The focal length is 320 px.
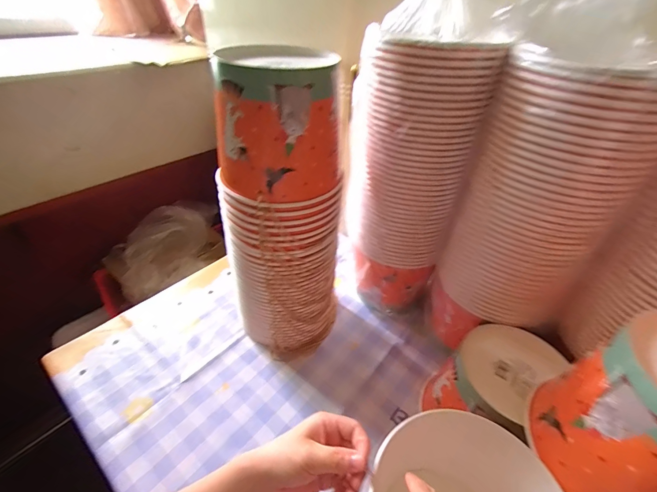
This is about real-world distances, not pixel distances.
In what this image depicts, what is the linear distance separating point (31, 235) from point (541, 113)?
1.022 metres

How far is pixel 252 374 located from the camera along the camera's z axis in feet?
1.585

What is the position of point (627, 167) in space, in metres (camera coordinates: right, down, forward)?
(0.264, -0.070, 0.280)

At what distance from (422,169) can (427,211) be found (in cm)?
6.6

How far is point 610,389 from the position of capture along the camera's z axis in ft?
0.785

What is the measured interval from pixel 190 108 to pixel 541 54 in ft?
3.012

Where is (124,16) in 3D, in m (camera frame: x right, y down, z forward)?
(-0.782, -0.879, 1.219)

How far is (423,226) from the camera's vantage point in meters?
0.456

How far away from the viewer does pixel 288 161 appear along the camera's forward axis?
1.090ft

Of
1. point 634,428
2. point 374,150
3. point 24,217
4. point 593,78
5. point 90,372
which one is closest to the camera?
point 634,428

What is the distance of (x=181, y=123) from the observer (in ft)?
3.135

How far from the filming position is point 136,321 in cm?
54.2

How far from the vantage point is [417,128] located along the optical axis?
0.363m

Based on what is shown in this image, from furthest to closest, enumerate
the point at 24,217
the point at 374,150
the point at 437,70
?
the point at 24,217 → the point at 374,150 → the point at 437,70

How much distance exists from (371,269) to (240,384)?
26.5cm

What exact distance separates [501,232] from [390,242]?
0.501ft

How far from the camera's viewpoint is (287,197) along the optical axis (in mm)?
352

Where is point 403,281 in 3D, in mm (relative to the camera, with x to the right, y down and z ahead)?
(125, 60, 531)

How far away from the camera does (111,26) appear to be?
1.160m

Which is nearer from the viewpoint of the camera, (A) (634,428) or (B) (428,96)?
(A) (634,428)

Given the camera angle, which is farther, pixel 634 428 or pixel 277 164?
pixel 277 164

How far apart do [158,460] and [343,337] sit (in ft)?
0.978

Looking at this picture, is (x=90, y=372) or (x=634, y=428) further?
(x=90, y=372)
